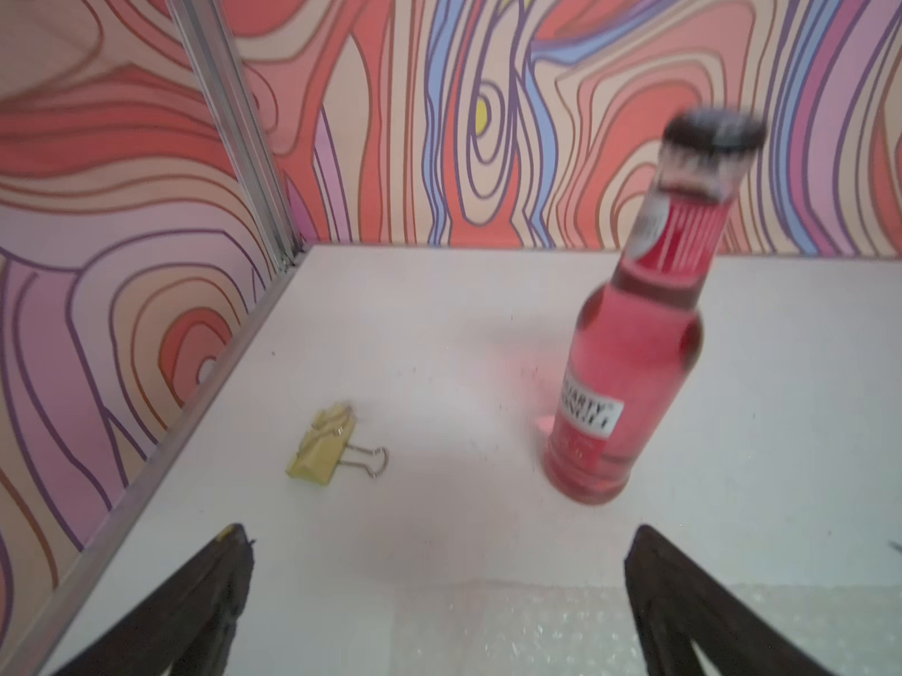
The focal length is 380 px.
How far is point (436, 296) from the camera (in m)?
0.407
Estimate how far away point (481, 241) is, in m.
0.488
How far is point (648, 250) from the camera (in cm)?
14.1
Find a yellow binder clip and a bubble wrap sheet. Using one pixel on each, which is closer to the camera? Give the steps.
Yellow binder clip: at (323, 444), depth ≈ 27.8 cm
Bubble wrap sheet: at (477, 627), depth ≈ 20.9 cm
Depths: 20.9 < 27.8
Closer: bubble wrap sheet
